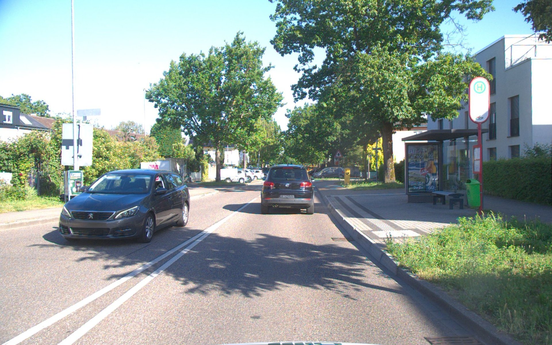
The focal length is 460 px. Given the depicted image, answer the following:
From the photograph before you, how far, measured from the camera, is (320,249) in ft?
30.3

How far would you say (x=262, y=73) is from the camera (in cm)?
4220

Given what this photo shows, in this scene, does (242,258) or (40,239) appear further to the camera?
(40,239)

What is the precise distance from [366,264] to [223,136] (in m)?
36.0

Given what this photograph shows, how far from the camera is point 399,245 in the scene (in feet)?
26.6

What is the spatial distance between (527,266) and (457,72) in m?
22.7

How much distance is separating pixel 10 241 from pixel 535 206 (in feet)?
47.8

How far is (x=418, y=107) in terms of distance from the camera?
2603 centimetres

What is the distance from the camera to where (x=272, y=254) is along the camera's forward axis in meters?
8.60

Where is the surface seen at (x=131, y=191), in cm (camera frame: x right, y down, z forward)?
(-330, 46, 1026)

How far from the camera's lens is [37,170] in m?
22.4

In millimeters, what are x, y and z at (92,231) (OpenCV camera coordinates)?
(-3807, 1191, 9375)

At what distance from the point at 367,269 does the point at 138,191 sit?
5.49 m

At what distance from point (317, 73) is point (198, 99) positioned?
54.5 ft

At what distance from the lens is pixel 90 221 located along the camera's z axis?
9.27 meters

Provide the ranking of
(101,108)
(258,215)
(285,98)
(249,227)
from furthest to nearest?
1. (285,98)
2. (101,108)
3. (258,215)
4. (249,227)

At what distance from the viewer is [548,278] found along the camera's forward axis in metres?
5.55

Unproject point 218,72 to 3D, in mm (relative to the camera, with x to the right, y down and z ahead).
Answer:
(-5405, -8057, 40123)

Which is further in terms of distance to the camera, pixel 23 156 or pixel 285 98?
pixel 285 98

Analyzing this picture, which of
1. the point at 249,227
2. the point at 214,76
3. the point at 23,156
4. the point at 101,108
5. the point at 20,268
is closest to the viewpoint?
the point at 20,268

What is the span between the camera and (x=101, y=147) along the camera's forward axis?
22784 mm

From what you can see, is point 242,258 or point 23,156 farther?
point 23,156

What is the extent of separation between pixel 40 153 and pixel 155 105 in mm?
21580
